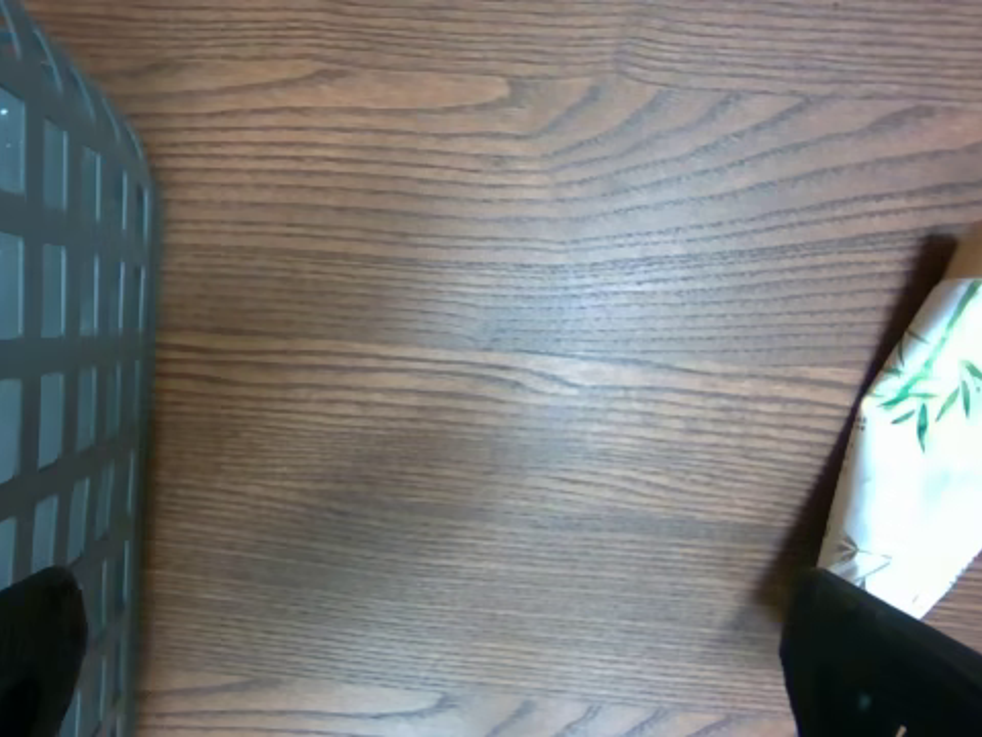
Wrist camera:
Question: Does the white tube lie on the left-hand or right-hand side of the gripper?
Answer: right

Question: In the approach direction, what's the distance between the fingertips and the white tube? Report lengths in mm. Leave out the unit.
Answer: 163

